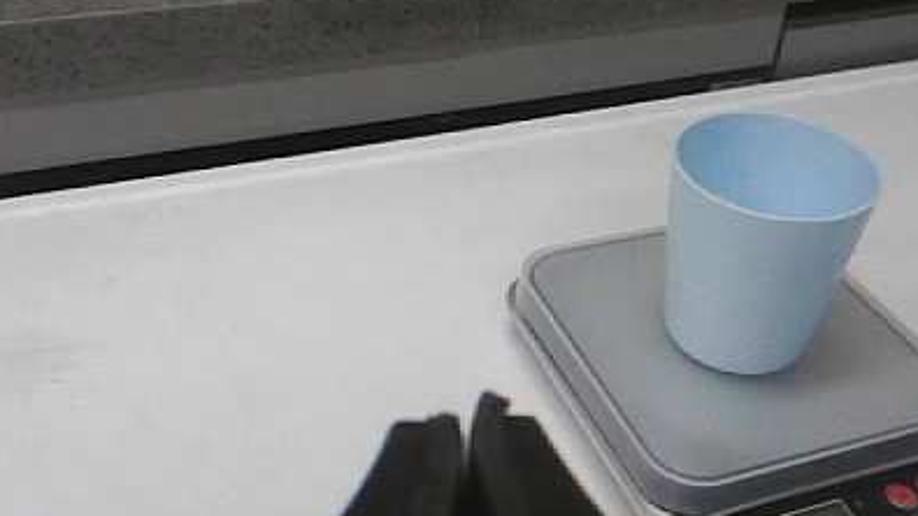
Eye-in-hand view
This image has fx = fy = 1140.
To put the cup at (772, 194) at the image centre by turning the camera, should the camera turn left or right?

Right

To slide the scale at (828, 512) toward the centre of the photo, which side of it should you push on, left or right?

Right

